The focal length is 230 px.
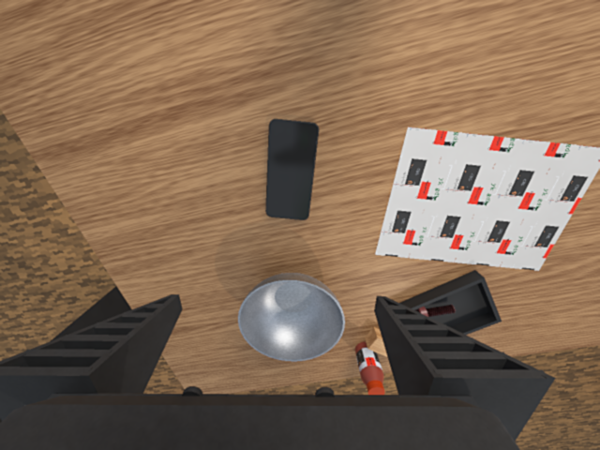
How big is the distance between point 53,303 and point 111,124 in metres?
1.90

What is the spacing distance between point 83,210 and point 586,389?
307.6 centimetres

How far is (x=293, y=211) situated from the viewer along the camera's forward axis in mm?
377

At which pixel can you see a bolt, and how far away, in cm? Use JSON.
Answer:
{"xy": [437, 310], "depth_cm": 43.1}

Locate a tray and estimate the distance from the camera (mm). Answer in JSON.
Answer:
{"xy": [465, 302], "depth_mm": 445}

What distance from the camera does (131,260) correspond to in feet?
1.41

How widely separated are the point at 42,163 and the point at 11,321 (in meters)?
2.14

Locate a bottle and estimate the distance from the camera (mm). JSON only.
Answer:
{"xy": [369, 369], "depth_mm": 439}

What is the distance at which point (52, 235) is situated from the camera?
1327 mm

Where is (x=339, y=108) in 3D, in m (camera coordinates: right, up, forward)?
(0.056, 0.163, 0.325)

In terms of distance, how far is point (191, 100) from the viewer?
0.33 meters

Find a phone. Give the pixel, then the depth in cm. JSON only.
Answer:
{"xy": [291, 168], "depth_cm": 35.0}

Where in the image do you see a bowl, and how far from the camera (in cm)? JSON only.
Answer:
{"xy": [292, 318], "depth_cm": 46.6}

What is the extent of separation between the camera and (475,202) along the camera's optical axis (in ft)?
1.22

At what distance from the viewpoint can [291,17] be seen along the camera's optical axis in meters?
0.29

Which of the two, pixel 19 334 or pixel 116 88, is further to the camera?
pixel 19 334

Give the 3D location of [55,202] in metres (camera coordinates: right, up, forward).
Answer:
(-1.313, 0.118, 1.248)

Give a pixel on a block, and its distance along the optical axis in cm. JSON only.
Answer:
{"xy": [375, 341], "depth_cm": 45.7}

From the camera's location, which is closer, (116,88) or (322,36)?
(322,36)

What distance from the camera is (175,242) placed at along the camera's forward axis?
41.4 cm

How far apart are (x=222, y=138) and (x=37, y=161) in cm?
29.8

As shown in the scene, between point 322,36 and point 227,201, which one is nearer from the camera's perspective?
point 322,36

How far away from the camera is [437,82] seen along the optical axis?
0.31 metres
